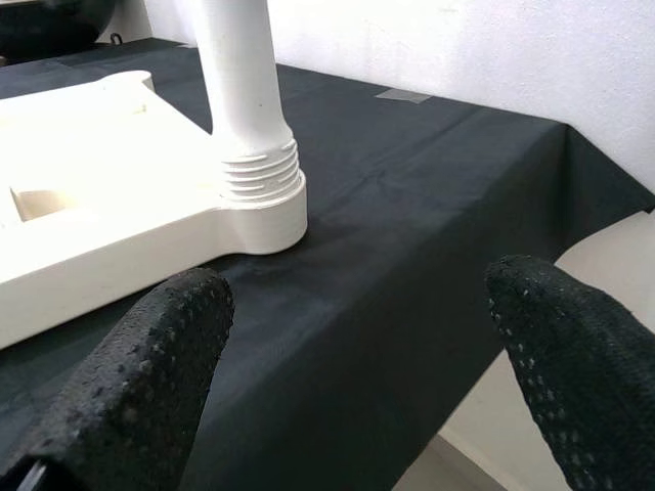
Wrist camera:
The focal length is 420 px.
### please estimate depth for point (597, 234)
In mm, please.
439 mm

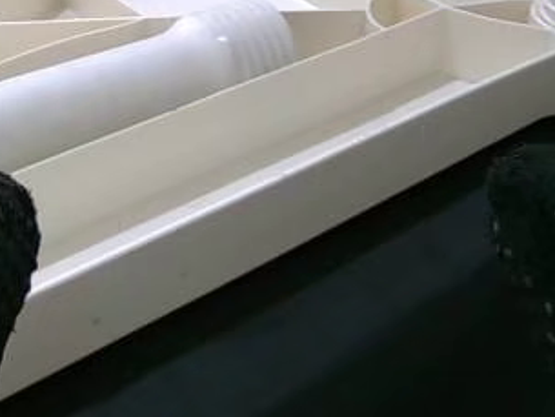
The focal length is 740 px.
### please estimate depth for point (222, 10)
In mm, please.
244 mm

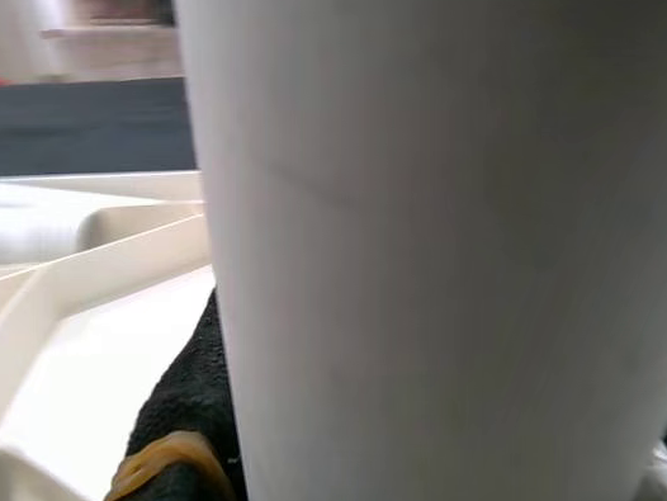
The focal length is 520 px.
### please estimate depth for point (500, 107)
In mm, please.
37 mm

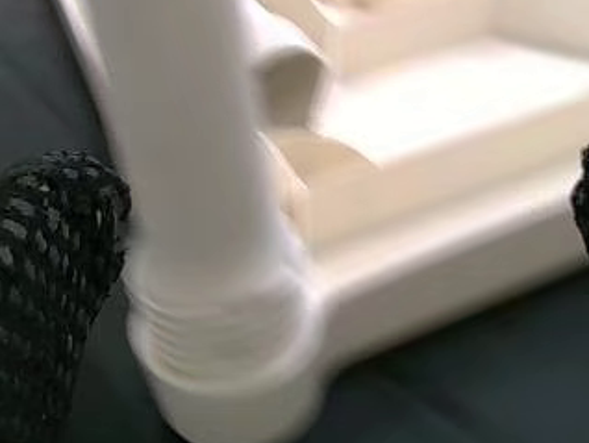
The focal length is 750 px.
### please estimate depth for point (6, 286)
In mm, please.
69 mm

